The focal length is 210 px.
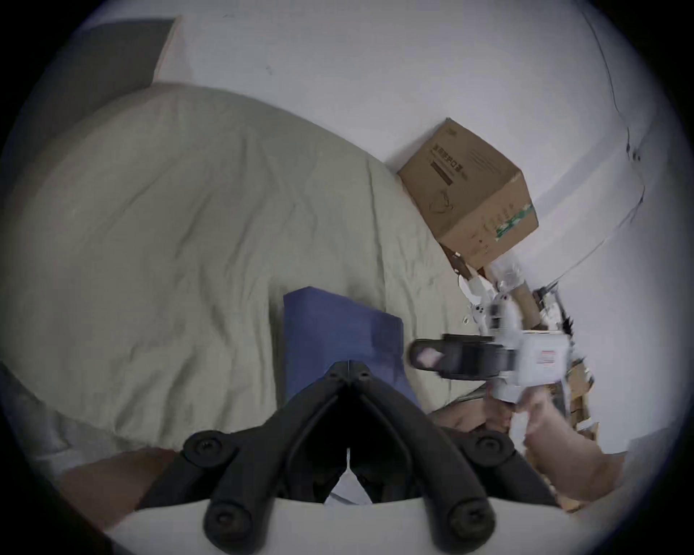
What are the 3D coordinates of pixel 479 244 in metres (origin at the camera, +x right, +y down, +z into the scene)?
(0.680, -0.173, 0.908)

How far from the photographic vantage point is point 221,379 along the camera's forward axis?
6.70 inches

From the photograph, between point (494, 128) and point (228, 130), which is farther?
point (494, 128)

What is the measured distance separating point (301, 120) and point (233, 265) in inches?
35.55

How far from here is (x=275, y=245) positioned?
30.8cm

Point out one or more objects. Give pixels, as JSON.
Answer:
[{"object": "folded shirt", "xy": [339, 337]}]

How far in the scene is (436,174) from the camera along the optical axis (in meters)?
0.913

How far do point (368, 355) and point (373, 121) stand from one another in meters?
1.135

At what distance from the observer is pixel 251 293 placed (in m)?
0.243

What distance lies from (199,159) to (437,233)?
90.2cm

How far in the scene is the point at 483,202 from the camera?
0.687 metres

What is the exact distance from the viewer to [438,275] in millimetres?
648

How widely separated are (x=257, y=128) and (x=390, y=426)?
74.4 centimetres

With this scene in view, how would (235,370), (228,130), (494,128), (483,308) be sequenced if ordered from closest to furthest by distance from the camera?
1. (235,370)
2. (228,130)
3. (483,308)
4. (494,128)

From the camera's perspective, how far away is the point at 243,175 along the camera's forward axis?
0.348 m

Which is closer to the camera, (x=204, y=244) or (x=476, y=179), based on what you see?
(x=204, y=244)

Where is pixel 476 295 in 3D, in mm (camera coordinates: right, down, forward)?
(559, 75, 780)

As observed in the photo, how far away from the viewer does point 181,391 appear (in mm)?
137
